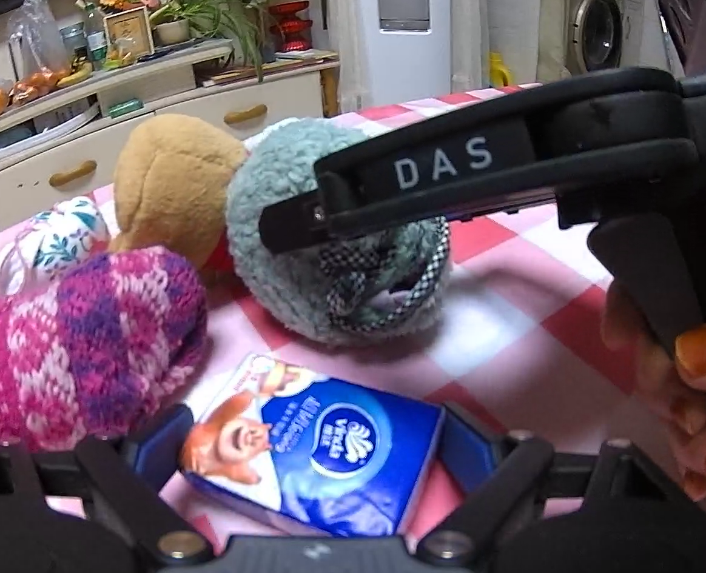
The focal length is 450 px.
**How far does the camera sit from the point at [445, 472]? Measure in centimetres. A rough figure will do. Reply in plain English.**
The distance from the camera to the point at [445, 472] is 13 centimetres.

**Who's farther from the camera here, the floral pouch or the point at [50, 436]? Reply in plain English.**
Seen from the camera, of the floral pouch and the point at [50, 436] the further one is the floral pouch.

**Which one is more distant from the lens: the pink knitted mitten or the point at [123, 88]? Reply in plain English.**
For the pink knitted mitten versus the point at [123, 88], the deeper object is the point at [123, 88].

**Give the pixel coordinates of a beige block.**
I don't see a beige block.

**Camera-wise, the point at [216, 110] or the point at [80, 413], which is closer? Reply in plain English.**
Between the point at [216, 110] and the point at [80, 413], the lens is nearest to the point at [80, 413].

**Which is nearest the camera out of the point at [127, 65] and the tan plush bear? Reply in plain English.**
Of the point at [127, 65] and the tan plush bear, nearest the camera position is the tan plush bear.

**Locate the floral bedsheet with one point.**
I can't answer that: there isn't a floral bedsheet in the photo.

